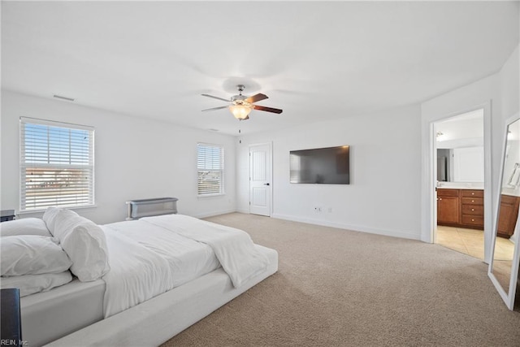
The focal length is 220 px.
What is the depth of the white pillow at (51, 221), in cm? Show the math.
Edge pixels: (51, 235), (77, 213)
Physical span ≈ 33.6 cm
Span in pixels = √((77 − 51)² + (235 − 213)²) = 34 px
Depth = focal length × physical span ÷ span in pixels = 220 × 33.6 ÷ 34 = 217.4 cm
